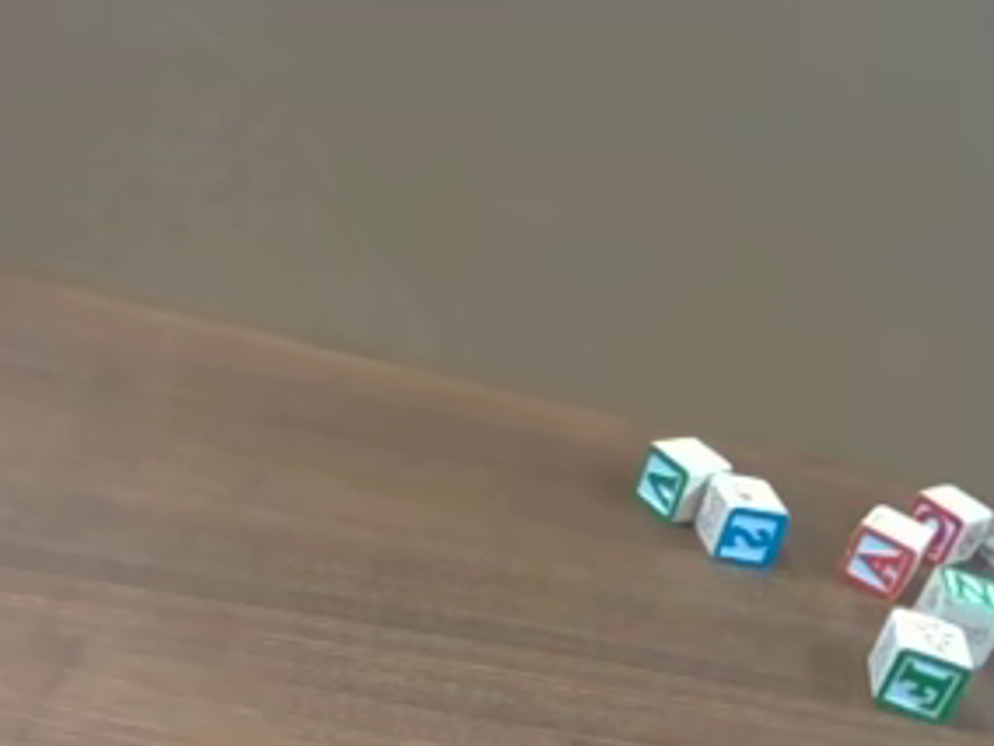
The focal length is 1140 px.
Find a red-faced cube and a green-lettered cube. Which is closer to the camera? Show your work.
Red-faced cube: at (887, 544), depth ≈ 53.0 cm
Green-lettered cube: at (918, 656), depth ≈ 44.7 cm
Compare the depths: 44.7 < 53.0
Closer to the camera: green-lettered cube
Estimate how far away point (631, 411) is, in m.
0.64
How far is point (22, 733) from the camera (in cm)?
32.4
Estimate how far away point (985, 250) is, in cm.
59.7
